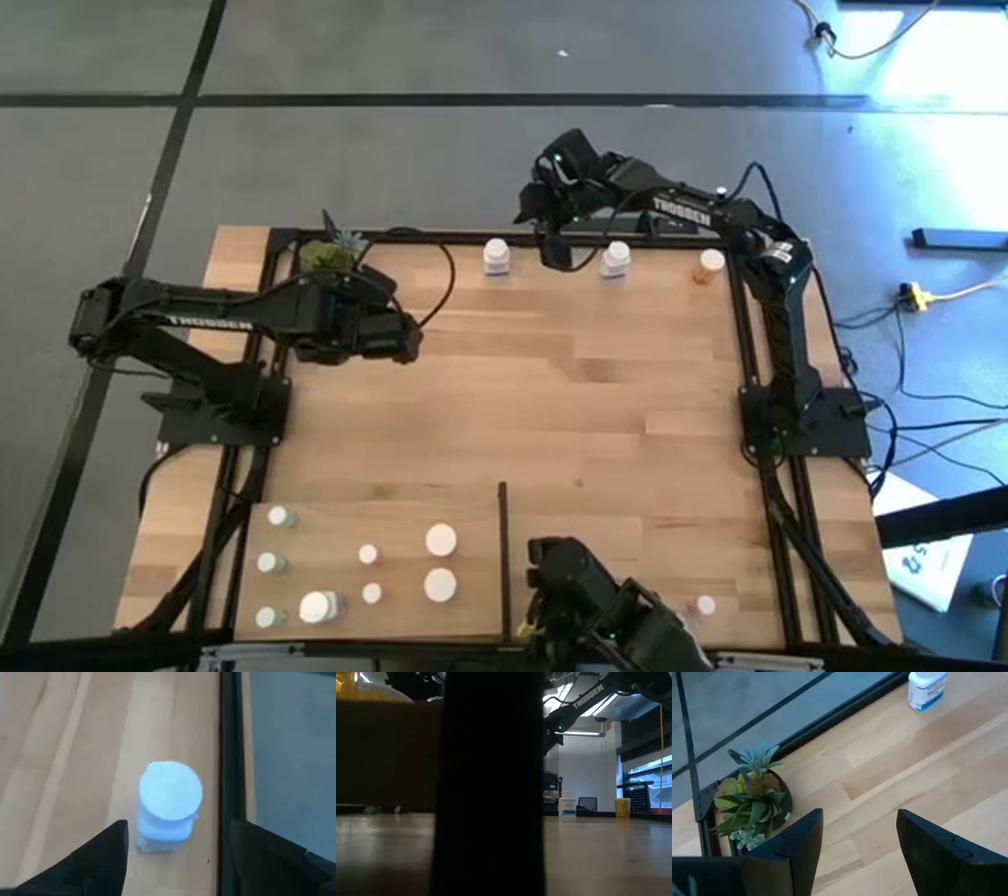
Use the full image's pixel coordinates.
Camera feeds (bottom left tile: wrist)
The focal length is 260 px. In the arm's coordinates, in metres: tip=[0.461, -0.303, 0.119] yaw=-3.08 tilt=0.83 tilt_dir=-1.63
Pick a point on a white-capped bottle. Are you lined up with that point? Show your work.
White-capped bottle: at (169, 807)
Going straight down, the gripper lands at: (153, 873)
Gap right in the image: about 0.000 m
Gap up in the image: about 0.026 m
Image right, in the arm's axes = (cos(yaw), sin(yaw)) = (cos(-3.08), sin(-3.08)) = (-0.998, -0.062)
Image up, in the arm's axes = (-sin(yaw), cos(yaw)) = (0.062, -0.998)
Move = gap right * image right + gap up * image up = 0.000 * (-0.998, -0.062) + 0.026 * (0.062, -0.998) = (0.002, -0.026) m
Target = tip + move = (0.461, -0.303) + (0.002, -0.026) = (0.463, -0.329) m
Length of the move = sqrt(0.002^2 + (-0.026)^2) = 0.026 m
Lined up (within 0.02 m)? 0.026 >= 0.02, so no
